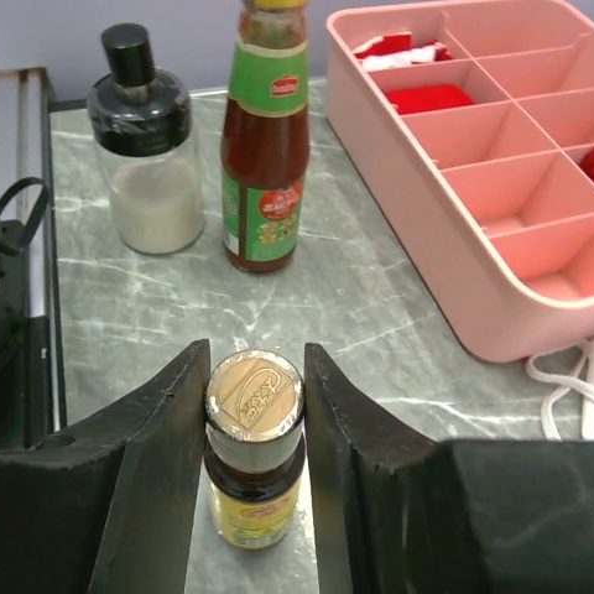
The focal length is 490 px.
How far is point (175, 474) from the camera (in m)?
0.099
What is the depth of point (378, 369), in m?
0.308
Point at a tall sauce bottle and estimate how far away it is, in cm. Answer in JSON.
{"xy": [265, 149], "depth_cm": 25.8}
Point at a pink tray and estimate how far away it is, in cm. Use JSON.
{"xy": [533, 265], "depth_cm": 33.7}
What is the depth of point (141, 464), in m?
0.076
